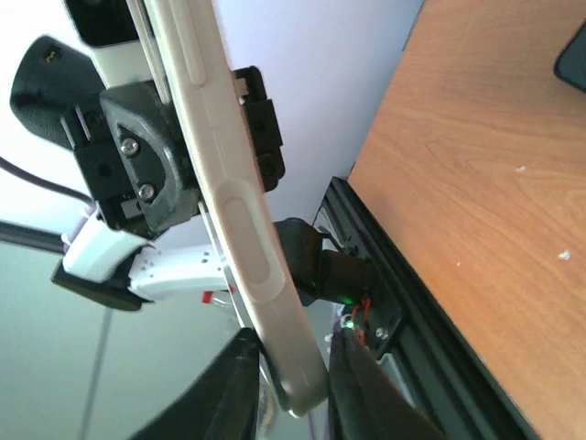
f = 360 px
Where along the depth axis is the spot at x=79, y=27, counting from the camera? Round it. 6 in.
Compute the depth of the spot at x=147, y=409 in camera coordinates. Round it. 42 in.
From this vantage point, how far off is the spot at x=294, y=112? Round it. 26 in.
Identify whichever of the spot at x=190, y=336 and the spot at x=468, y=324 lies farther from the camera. The spot at x=190, y=336.
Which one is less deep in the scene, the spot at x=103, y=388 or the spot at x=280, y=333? The spot at x=280, y=333.
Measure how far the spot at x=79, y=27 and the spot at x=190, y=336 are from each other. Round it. 37 in.
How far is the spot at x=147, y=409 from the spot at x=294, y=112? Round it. 39 in.
